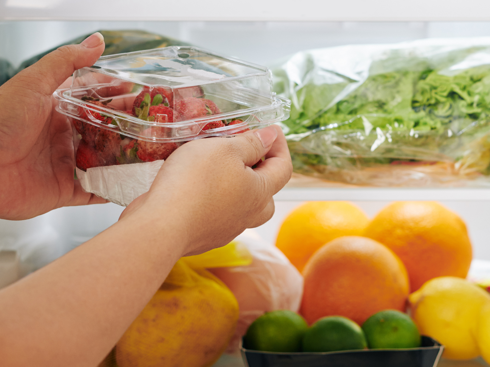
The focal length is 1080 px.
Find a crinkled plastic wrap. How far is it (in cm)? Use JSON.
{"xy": [448, 113], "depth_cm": 87.4}
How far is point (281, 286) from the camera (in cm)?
93.4
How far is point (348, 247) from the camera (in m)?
0.917
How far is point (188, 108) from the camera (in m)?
0.659
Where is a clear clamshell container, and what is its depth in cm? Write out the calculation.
Location: (158, 113)
Endpoints: (73, 139), (270, 76)
Size in pixels = √((270 - 73)² + (139 - 76)²) = 207 px
Physical size ≈ 12.9 cm
Depth = focal length × physical size / size in pixels = 1080 × 12.9 / 207 = 67.3 cm
